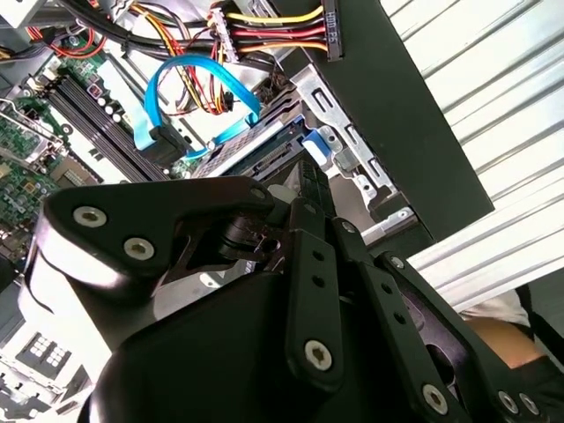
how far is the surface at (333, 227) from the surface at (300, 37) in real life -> Somewhere around 0.08 m.
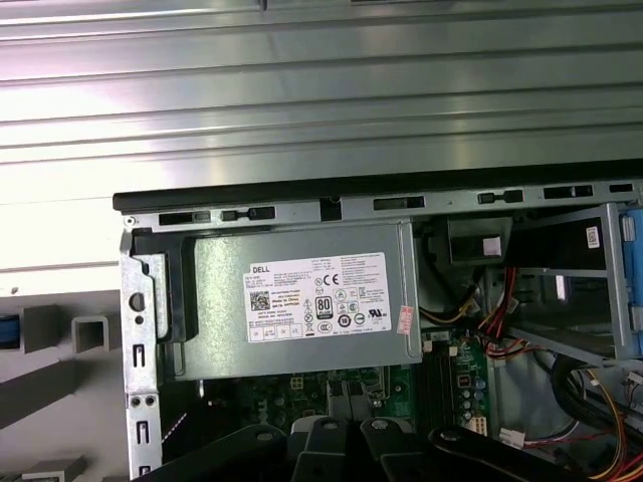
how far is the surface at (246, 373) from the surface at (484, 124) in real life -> Somewhere around 0.32 m.
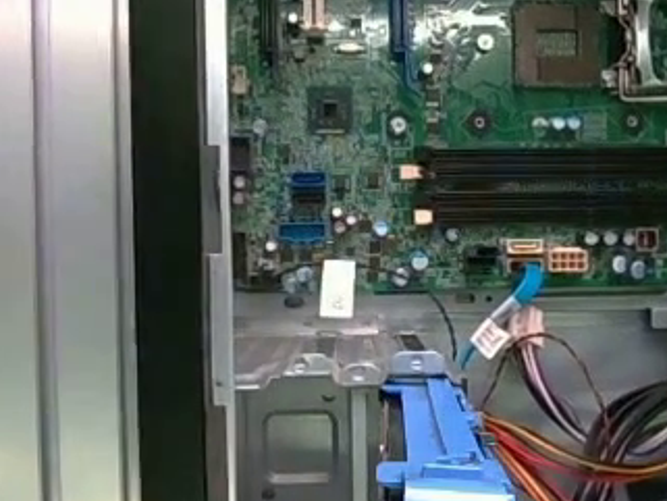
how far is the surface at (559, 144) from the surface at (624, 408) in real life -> Somewhere around 0.13 m.
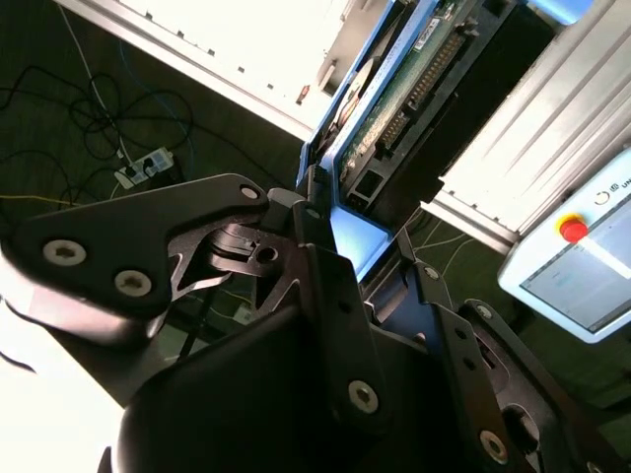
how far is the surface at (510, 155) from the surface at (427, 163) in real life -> Somewhere around 0.44 m.
